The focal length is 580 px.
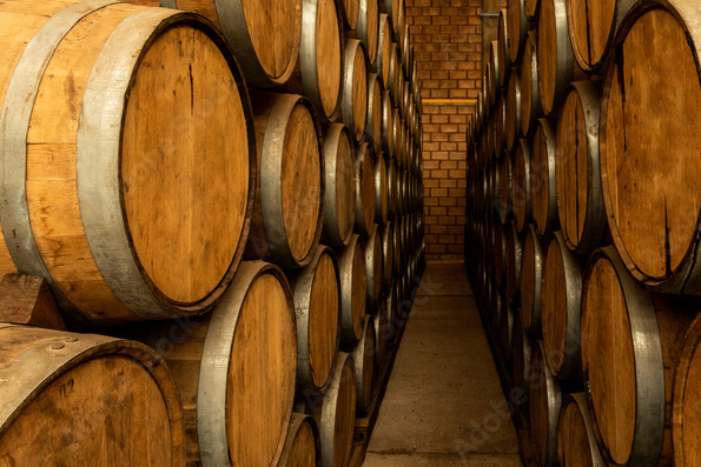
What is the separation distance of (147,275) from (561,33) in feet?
7.01

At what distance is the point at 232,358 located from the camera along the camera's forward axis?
181cm

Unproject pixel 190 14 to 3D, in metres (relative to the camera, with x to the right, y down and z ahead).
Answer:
(-0.40, -0.56, 1.50)

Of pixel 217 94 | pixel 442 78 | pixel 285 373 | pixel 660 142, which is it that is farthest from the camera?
pixel 442 78

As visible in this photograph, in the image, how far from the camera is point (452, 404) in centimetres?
480

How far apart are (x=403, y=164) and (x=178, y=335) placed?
5.33 metres

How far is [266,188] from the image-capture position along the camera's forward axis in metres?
2.26

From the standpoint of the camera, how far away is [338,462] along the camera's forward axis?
3.27 m

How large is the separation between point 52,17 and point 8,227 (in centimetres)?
49

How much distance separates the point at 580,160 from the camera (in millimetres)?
2318

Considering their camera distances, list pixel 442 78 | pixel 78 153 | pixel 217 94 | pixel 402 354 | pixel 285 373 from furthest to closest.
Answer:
pixel 442 78
pixel 402 354
pixel 285 373
pixel 217 94
pixel 78 153

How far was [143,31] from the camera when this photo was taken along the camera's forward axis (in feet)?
4.34

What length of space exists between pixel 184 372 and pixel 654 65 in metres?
1.57

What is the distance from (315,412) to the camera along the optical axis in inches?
120

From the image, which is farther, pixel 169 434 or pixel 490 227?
pixel 490 227

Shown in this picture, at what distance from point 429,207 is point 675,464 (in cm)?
1143

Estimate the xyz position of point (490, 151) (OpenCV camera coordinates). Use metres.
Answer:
(1.58, -0.93, 6.33)

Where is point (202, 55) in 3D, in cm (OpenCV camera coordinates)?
(-40, -49, 162)

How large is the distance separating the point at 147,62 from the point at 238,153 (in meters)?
0.56

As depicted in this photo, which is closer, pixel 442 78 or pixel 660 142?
pixel 660 142

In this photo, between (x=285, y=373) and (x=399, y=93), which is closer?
(x=285, y=373)

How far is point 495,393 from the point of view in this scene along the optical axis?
493 cm

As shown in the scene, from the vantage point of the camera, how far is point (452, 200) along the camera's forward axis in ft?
41.2
